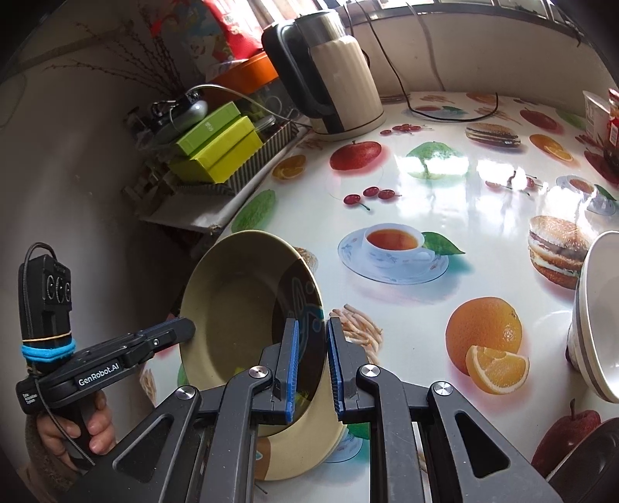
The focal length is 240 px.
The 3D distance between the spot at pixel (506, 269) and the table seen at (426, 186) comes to 13.3cm.
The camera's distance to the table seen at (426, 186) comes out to 23.8cm.
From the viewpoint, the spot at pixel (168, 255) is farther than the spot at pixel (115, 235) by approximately 21.4cm.
